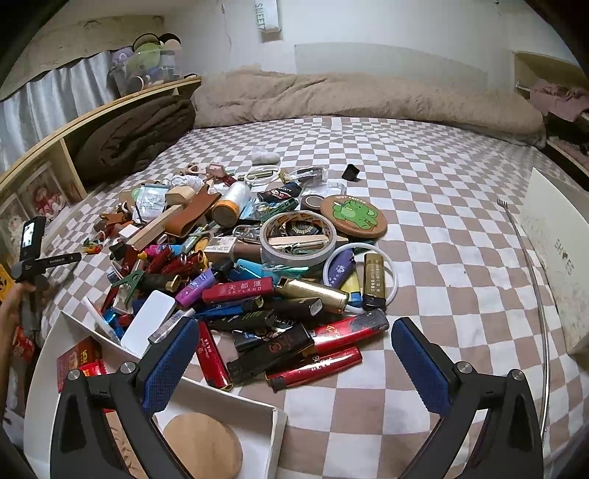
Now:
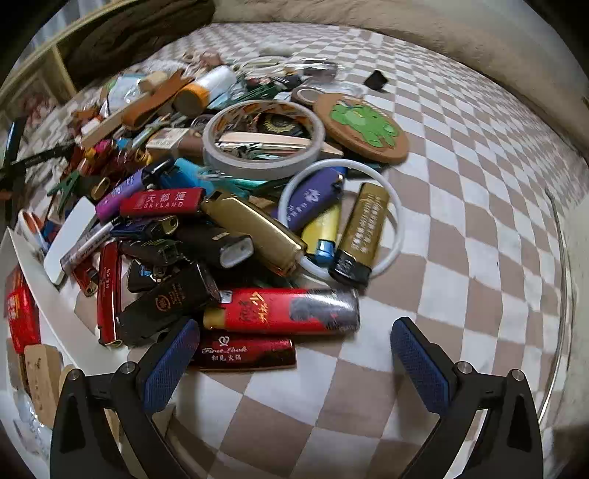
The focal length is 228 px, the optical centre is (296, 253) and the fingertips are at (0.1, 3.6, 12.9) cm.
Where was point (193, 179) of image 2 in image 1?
[259, 272]
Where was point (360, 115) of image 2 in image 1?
[350, 209]
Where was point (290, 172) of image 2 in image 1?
[323, 259]
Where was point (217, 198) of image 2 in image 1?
[284, 282]
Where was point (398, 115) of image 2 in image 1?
[373, 198]
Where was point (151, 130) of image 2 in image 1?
[196, 238]
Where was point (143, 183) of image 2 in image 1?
[214, 278]
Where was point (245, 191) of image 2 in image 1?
[298, 275]
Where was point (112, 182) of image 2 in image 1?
[183, 279]
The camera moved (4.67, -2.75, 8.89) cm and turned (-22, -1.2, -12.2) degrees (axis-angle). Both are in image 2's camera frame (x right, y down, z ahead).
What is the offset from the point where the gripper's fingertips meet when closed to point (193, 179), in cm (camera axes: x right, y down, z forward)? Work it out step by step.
Match in image 1: (259, 272)
Lens distortion: too large to triangulate
Depth ≈ 14.9 cm
Right of the camera ≈ -7.6 cm
Down from the camera ≈ -5.5 cm
From the fingertips = (right, down, depth) − fingertips = (-7.6, -5.5, 14.9) − (0.1, 3.6, 12.9) = (-7.7, -9.1, 2.0) cm
Between the fingers? no
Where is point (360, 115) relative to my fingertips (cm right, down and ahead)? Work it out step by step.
Match in image 1: (350, 209)
Lens distortion: too large to triangulate
Depth ≈ 17.8 cm
Right of the camera ≈ 6.0 cm
Down from the camera ≈ -12.9 cm
From the fingertips = (right, down, depth) − fingertips = (6.0, -12.9, 17.8) − (0.1, 3.6, 12.9) = (5.9, -16.5, 4.9) cm
Between the fingers? no
